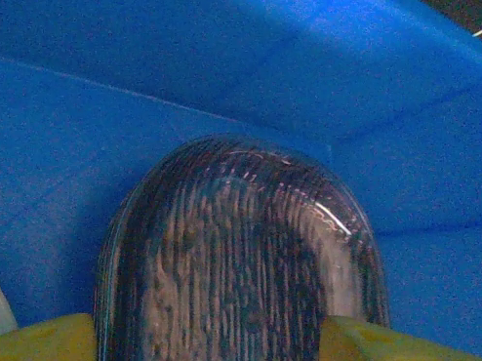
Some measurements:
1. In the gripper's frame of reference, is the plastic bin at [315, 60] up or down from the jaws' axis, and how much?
up: 5.3 cm
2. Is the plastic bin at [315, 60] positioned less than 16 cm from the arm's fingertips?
yes
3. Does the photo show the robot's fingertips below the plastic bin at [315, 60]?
yes
